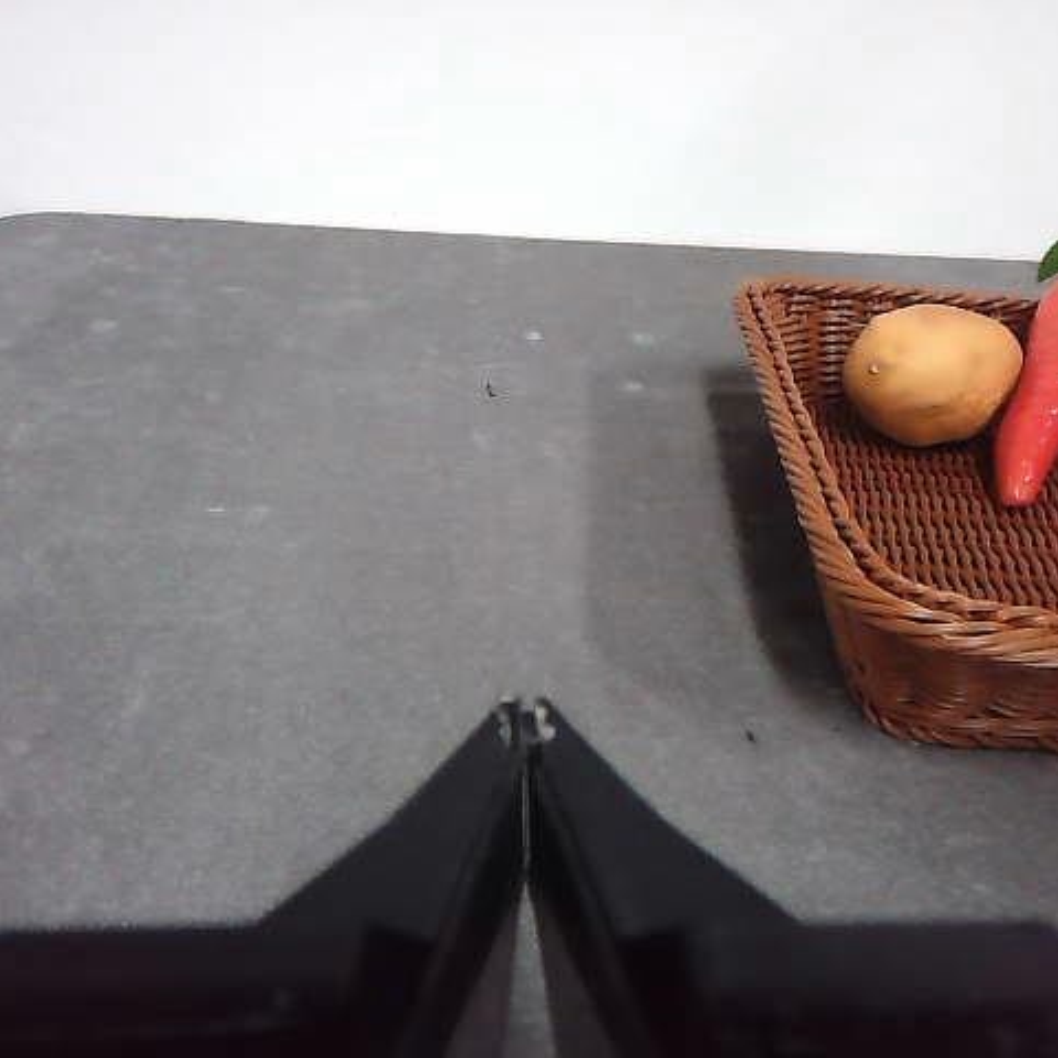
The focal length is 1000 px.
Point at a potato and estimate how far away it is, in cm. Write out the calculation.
Pixel: (933, 369)
Opposite edges: (861, 338), (999, 407)
Size in the image = √((999 − 861)² + (407 − 338)²) = 154 px
Physical size ≈ 7.1 cm
Distance from the camera = focal length × physical size ÷ size in the image = 1000 × 7.1 ÷ 154 = 46.1 cm
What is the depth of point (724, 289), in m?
0.675
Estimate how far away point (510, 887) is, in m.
0.113
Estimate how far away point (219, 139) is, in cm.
70.1
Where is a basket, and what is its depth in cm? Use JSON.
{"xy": [1050, 627], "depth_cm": 25.6}
